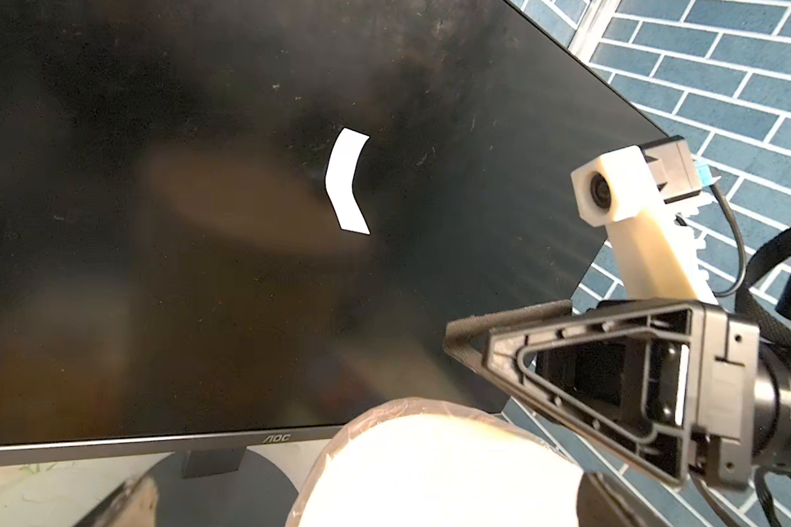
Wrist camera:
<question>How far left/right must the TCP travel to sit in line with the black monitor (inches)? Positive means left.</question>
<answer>+4.8</answer>
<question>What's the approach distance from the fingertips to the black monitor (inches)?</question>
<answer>5.8</answer>
